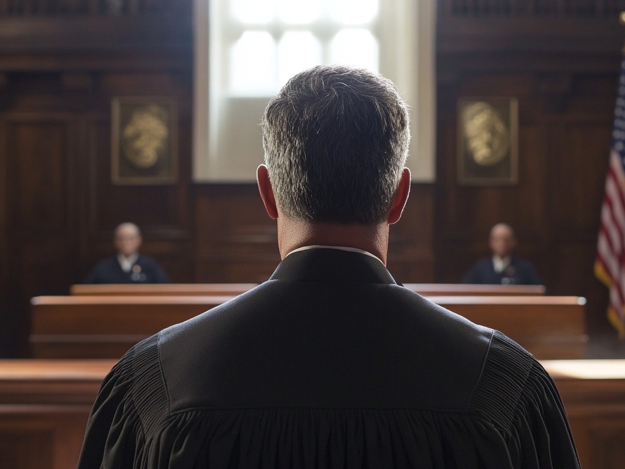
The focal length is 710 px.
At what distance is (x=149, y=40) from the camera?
7.44 meters

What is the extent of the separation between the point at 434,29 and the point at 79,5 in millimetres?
3749

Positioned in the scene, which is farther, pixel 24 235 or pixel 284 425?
pixel 24 235

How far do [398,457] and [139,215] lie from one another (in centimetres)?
700

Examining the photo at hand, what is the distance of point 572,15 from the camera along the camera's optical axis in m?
7.42

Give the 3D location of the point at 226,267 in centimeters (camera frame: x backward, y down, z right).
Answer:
(-731, 34, -88)

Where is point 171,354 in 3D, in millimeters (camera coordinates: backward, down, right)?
(-976, 165, -193)

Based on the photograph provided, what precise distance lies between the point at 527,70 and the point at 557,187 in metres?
1.29

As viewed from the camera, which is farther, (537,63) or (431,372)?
(537,63)

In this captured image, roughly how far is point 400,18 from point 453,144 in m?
1.44

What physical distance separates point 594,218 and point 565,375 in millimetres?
6061

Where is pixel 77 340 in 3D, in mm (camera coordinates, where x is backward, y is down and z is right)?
(-2950, 438, -969)

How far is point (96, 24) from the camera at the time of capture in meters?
7.49

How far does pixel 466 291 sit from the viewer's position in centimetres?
420

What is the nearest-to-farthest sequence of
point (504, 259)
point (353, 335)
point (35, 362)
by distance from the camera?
1. point (353, 335)
2. point (35, 362)
3. point (504, 259)

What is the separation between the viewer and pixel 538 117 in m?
7.59

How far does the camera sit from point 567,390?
2.00 m

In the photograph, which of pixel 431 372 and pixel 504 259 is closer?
pixel 431 372

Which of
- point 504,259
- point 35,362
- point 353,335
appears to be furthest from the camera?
point 504,259

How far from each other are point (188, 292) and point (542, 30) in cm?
505

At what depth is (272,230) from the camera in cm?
732

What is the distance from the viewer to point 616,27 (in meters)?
7.34

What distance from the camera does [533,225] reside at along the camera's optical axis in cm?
757
